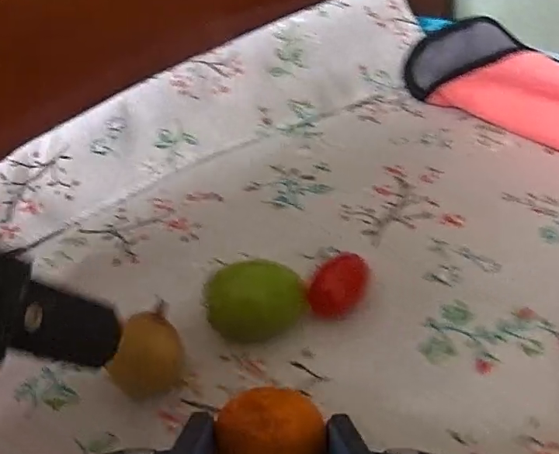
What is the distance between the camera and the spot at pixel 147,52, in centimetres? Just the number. 32.3
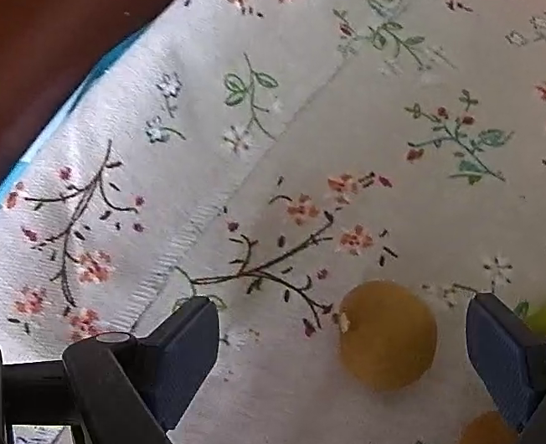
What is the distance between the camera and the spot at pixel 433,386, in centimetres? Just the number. 17.7
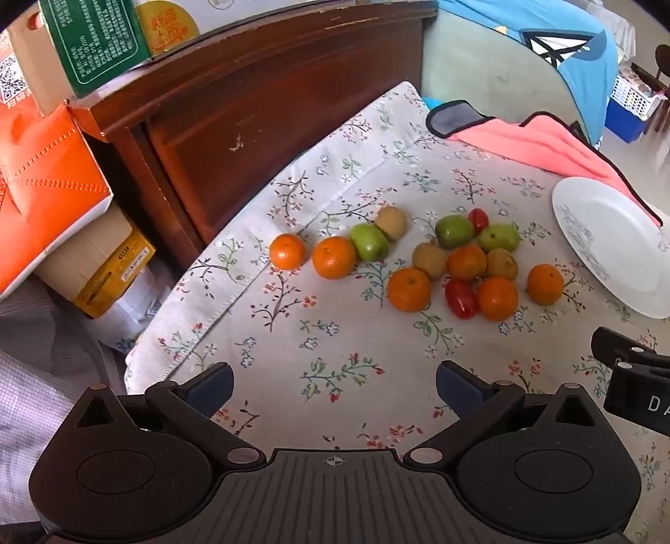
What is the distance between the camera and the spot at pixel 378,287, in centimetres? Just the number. 24.2
